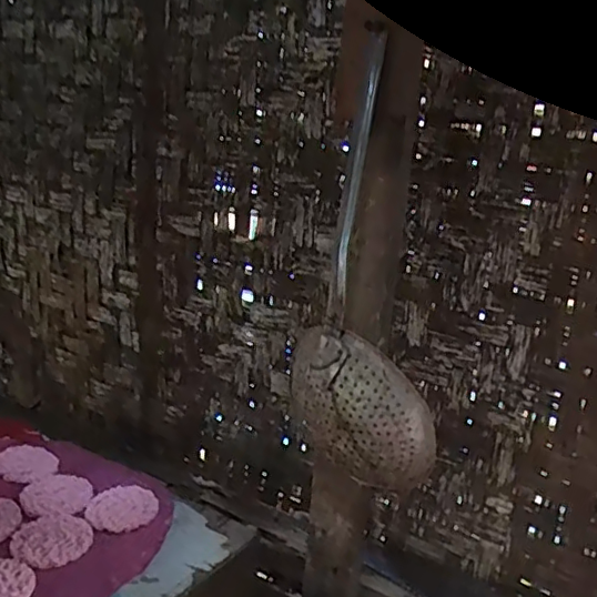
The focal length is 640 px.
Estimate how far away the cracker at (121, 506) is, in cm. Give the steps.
Opposite edges: (84, 514), (159, 502)
True span ≈ 8.7 cm
Apparent span = sqrt((159 - 84)^2 + (514 - 502)^2) = 76 px
Depth = focal length * true span / apparent span = 640 * 8.7 / 76 = 73.3 cm
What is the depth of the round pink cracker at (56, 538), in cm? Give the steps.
Opposite edges: (9, 548), (93, 534)
True span ≈ 9.1 cm
Apparent span = sqrt((93 - 9)^2 + (548 - 534)^2) = 85 px
Depth = focal length * true span / apparent span = 640 * 9.1 / 85 = 68.5 cm
